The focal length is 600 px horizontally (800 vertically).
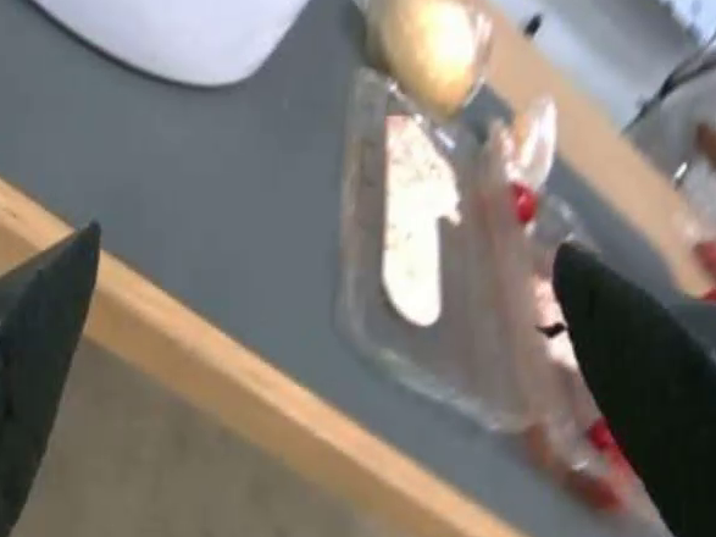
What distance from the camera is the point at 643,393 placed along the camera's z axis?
0.103 metres

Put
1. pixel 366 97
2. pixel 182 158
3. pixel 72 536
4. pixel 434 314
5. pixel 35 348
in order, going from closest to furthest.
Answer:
pixel 35 348 → pixel 182 158 → pixel 434 314 → pixel 366 97 → pixel 72 536

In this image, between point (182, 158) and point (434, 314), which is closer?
point (182, 158)

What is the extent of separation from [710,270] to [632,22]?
2845 mm

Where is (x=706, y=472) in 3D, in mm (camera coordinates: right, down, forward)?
(49, 22, 91)

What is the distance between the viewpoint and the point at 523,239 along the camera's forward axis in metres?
0.393

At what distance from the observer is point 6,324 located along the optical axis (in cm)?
8.3

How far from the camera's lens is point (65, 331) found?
0.342ft

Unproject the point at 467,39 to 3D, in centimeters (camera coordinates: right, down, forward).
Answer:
(7.4, -11.9, 42.5)

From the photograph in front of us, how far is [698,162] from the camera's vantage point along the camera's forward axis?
6.869 feet

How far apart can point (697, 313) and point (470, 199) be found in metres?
0.314

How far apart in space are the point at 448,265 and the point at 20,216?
0.235 m

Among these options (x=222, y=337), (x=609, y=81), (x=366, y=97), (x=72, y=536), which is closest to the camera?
(x=222, y=337)

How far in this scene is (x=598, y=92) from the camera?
3.490 meters

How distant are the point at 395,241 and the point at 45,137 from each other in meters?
0.182

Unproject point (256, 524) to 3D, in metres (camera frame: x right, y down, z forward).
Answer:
(-0.190, 0.355, 1.086)

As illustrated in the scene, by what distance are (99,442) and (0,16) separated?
0.854 m

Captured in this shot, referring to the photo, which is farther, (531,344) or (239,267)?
(531,344)

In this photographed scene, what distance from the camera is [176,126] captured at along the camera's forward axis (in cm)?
25.6

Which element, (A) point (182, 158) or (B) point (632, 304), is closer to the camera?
(B) point (632, 304)

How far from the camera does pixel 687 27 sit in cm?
321.9

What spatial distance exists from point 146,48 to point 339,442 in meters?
0.147

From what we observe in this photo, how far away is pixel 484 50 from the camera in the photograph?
441 mm
